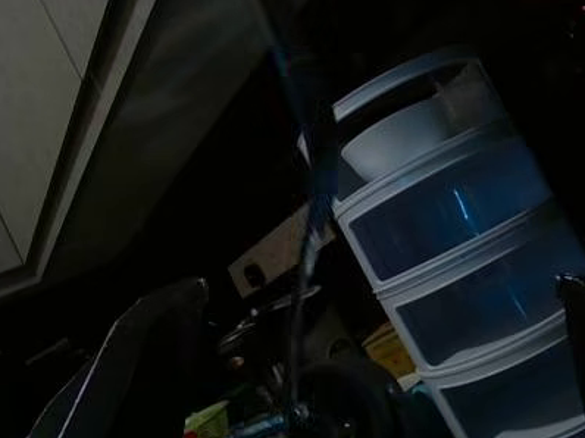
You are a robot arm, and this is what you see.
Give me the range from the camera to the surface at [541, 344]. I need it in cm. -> I'd estimate 55cm.
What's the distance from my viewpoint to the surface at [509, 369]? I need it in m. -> The camera is 0.59m from the surface at [509, 369].
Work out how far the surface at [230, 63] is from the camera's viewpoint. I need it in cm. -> It's 85cm away.
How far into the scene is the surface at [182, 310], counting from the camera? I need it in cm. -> Depth: 10cm.
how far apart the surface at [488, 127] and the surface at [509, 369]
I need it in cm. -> They're about 25cm apart.
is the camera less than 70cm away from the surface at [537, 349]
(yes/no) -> yes
